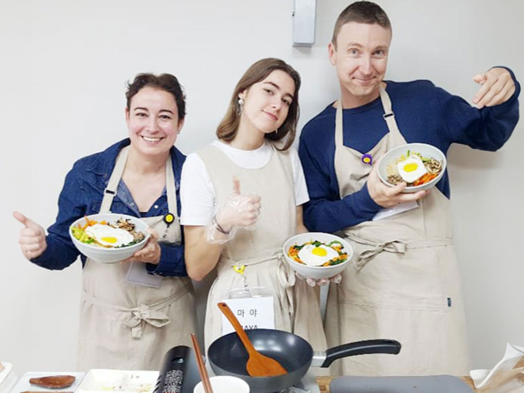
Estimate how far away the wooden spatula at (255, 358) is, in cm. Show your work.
Opposite edges: (218, 302), (283, 375)
Physical size ≈ 24.3 cm
Size in pixels = √((283 − 218)² + (375 − 302)²) = 98 px
Focal length ≈ 580 px
Depth = focal length × physical size / size in pixels = 580 × 24.3 / 98 = 143.8 cm
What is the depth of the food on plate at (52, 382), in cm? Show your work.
Opposite edges: (29, 382), (75, 379)
Physical size ≈ 11.4 cm
Size in pixels = √((75 − 29)² + (382 − 379)²) = 46 px
Depth = focal length × physical size / size in pixels = 580 × 11.4 / 46 = 143.7 cm
